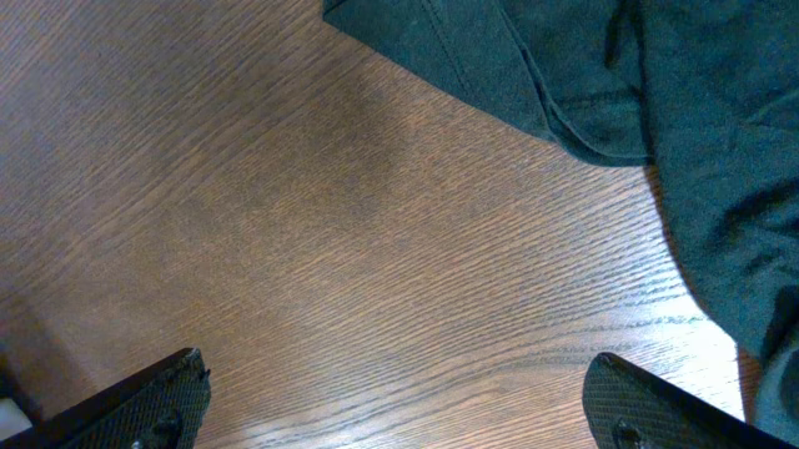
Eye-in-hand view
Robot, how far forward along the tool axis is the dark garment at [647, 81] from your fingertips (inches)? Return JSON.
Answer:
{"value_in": 3.4}
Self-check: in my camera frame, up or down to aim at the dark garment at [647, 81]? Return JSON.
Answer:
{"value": "up"}
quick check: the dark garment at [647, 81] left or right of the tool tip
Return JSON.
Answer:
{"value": "right"}
